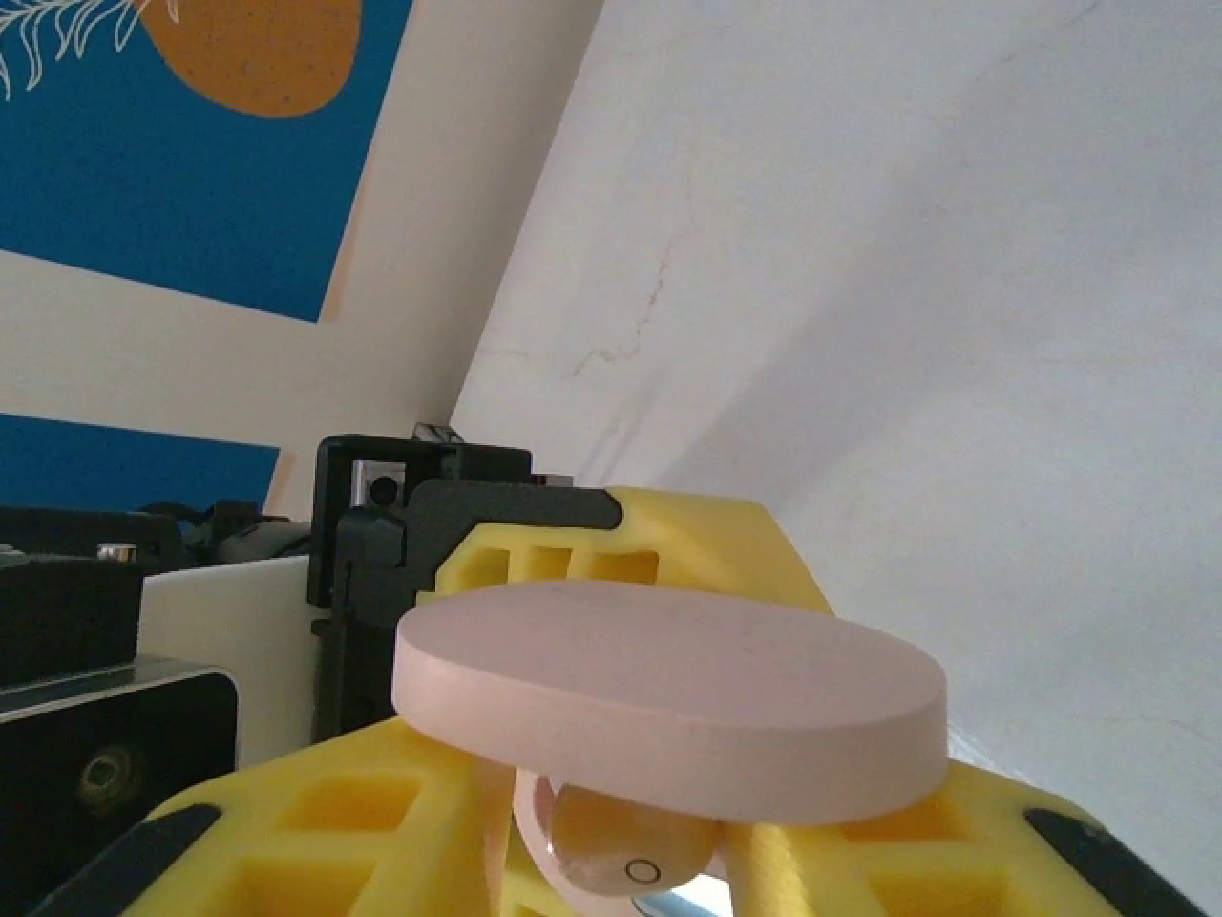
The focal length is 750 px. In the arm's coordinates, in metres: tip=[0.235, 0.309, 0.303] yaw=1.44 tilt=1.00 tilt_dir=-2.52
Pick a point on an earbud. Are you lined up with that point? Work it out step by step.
Earbud: pixel (621, 851)
Where the gripper would land, going straight down: (1164, 649)
Error right in the image ≈ 0.002 m
Error up in the image ≈ -0.014 m
Image right, in the arm's axes = (cos(yaw), sin(yaw)) = (cos(1.44), sin(1.44)) = (0.130, 0.991)
Image up, in the arm's axes = (-sin(yaw), cos(yaw)) = (-0.991, 0.130)
Move = error right × image right + error up × image up = 0.002 × (0.130, 0.991) + (-0.014) × (-0.991, 0.130) = (0.014, 0.000) m
Target = tip + move = (0.235, 0.309) + (0.014, 0.000) = (0.249, 0.309) m
Distance to move = √(0.014² + 0.000²) = 0.014 m
Lined up (within 0.02 m)? 0.014 < 0.02, so yes
